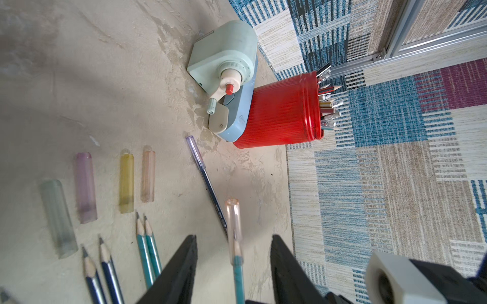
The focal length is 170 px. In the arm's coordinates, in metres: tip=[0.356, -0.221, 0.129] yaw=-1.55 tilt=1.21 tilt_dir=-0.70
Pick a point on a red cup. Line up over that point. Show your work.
Red cup: pixel (283, 121)
Spot straight below the gripper: (126, 231)
Error right in the image: about 0.147 m
Error up in the image: about 0.132 m
Image right, in the arm's axes = (cos(yaw), sin(yaw)) = (cos(-1.55), sin(-1.55)) = (0.021, -1.000)
Image up, in the arm's axes = (-sin(yaw), cos(yaw)) = (1.000, 0.021)
Move = error right * image right + error up * image up = 0.147 * (0.021, -1.000) + 0.132 * (1.000, 0.021) = (0.135, -0.144) m
Target = tip + move = (0.356, -0.221) + (0.135, -0.144) = (0.491, -0.365) m
Length of the move = sqrt(0.135^2 + (-0.144)^2) = 0.197 m
Lined up before moving (within 0.02 m)? 0.197 >= 0.02, so no
